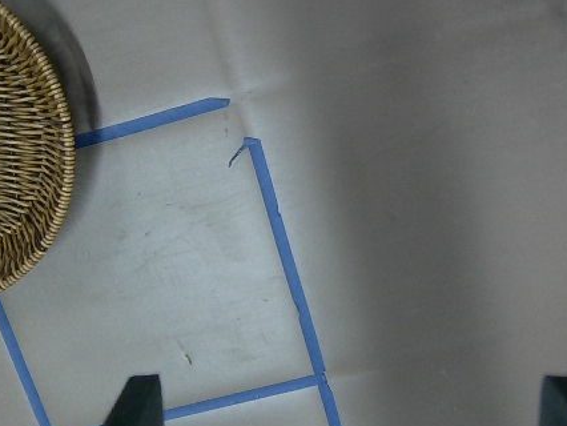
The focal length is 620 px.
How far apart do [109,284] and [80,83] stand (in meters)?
0.160

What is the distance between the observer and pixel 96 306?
20.10 inches

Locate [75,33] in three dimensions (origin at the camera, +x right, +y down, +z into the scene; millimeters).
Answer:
(-150, -129, 447)

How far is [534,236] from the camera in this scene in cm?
48.0

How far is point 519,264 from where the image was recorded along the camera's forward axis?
1.596 ft

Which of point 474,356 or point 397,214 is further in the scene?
point 474,356

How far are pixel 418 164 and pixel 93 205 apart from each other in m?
0.251

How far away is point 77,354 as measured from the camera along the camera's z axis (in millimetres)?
524

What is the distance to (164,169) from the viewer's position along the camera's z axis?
1.557 feet

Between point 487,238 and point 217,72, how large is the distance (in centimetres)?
24.2

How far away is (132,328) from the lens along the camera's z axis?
51.5 centimetres

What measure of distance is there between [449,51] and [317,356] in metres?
0.262

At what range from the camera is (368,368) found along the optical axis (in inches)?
20.37

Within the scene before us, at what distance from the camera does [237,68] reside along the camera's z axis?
450 millimetres

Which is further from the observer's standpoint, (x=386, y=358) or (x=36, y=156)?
(x=386, y=358)

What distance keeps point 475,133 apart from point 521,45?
69 mm

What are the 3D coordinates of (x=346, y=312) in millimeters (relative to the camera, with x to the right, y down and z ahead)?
(51, 80, 503)

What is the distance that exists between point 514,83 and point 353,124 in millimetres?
120

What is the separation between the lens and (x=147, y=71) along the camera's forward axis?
0.453 m

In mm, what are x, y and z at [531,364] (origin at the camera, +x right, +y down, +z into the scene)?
(204, 124, 511)

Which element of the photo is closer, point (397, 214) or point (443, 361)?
point (397, 214)
